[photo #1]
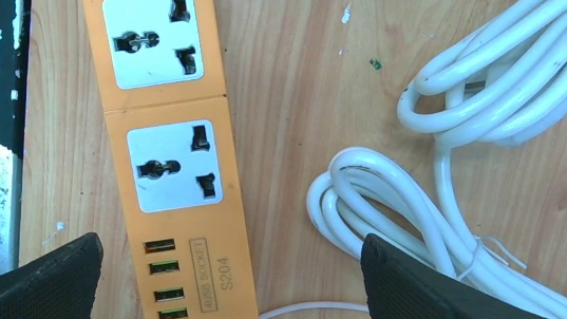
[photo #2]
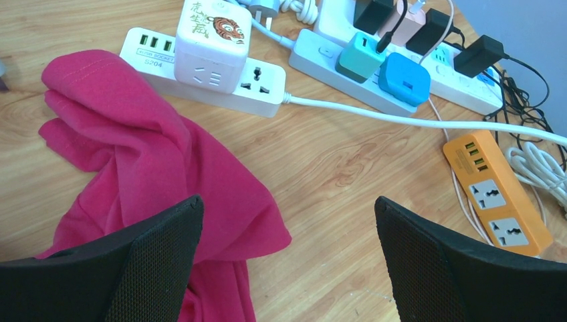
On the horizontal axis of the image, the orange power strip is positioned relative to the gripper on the right.
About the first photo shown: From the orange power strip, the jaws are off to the right as seen in the photo.
